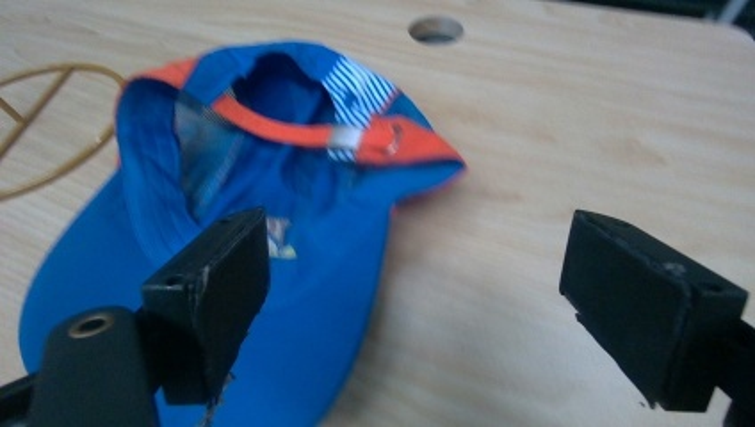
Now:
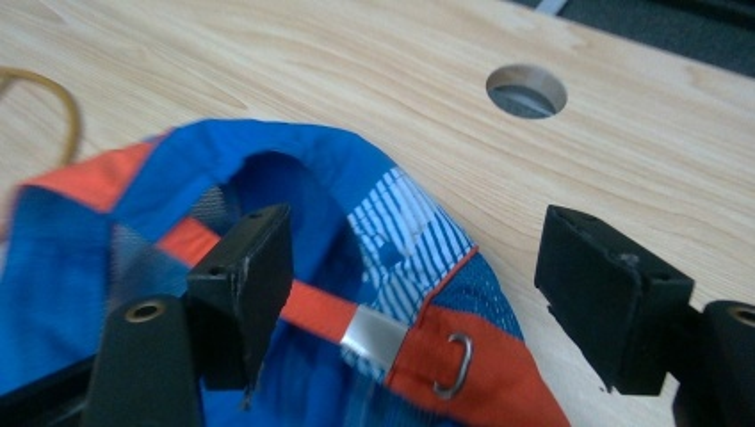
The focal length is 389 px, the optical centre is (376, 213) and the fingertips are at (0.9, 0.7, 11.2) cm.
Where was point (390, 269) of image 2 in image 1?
[352, 108]
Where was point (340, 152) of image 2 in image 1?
[313, 54]
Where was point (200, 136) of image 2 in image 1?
[226, 53]
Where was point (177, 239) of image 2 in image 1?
[221, 103]
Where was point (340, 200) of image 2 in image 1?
[316, 77]
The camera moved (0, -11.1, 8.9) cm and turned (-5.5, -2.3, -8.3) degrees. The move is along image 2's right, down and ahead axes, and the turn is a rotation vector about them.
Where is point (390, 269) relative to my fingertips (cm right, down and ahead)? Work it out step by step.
Same point in image 1: (352, 108)
Lens distortion: small
Corrected for the turn = (352, 108) rotated by (5.5, 2.3, 8.3) degrees = (386, 66)
Disparity in y = 66 − 269 = -203 px
Pixels from centre = 66 − 213 = -147 px
Depth = (focal length × move down − pixels from centre × move ahead) / disparity = (389 × (-11.1) − (-147) × 8.9) / (-203) = (-4317.9 − (-1308.3)) / (-203) = -3009.6 / (-203) = 14.8 cm
Right of the camera = (x − centre x) × depth / focal length = (390 − 376) × 14.8 / 389 = 0.5 cm
Down from the camera = (y − centre y) × depth / focal length = (269 − 213) × 14.8 / 389 = 2.1 cm
From the fingertips = (right, down, depth) − fingertips = (0.5, 2.1, 14.8) − (0.9, 0.7, 11.2) = (-0.4, 1.4, 3.6) cm
Between the fingers? no
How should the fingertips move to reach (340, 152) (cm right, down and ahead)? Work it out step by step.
Same point in image 1: (313, 54)
Lens distortion: small
Corrected for the turn = (313, 54) rotated by (5.5, 2.3, 8.3) degrees = (354, 3)
Disparity in y = 3 − 152 = -149 px
Pixels from centre = 3 − 213 = -210 px
Depth = (focal length × move down − pixels from centre × move ahead) / disparity = (389 × (-11.1) − (-210) × 8.9) / (-149) = (-4317.9 − (-1869)) / (-149) = -2448.9 / (-149) = 16.4 cm
Right of the camera = (x − centre x) × depth / focal length = (340 − 376) × 16.4 / 389 = -1.5 cm
Down from the camera = (y − centre y) × depth / focal length = (152 − 213) × 16.4 / 389 = -2.6 cm
From the fingertips = (right, down, depth) − fingertips = (-1.5, -2.6, 16.4) − (0.9, 0.7, 11.2) = (-2.4, -3.3, 5.2) cm
Between the fingers? no
